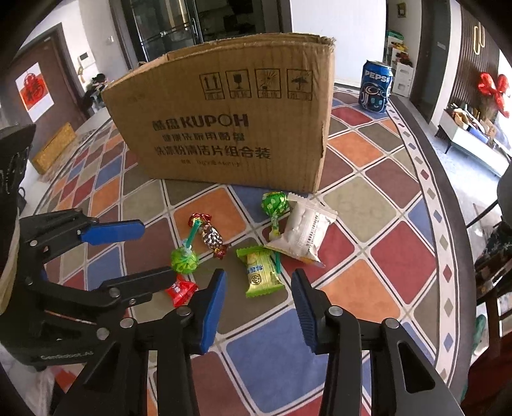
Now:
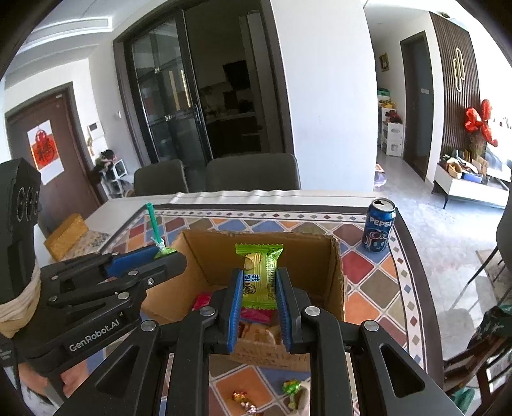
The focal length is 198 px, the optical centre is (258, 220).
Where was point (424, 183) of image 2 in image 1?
[427, 125]
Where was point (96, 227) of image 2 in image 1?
[83, 131]
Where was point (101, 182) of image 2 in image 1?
[92, 106]
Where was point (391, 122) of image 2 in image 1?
[401, 62]
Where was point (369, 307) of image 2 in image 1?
[370, 146]
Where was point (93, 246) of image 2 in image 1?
[79, 143]
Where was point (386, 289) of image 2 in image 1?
[387, 138]
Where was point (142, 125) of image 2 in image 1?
[135, 44]
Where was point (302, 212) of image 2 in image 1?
hidden
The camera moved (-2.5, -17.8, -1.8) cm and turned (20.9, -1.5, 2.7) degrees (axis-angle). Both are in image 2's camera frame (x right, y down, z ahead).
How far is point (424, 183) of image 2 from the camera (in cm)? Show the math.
In image 1: (427, 125)
Lens distortion: too large to triangulate
Depth ≈ 191.4 cm
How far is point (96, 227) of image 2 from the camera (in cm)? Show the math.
In image 1: (83, 131)
Lens distortion: too large to triangulate
Depth ≈ 71.5 cm
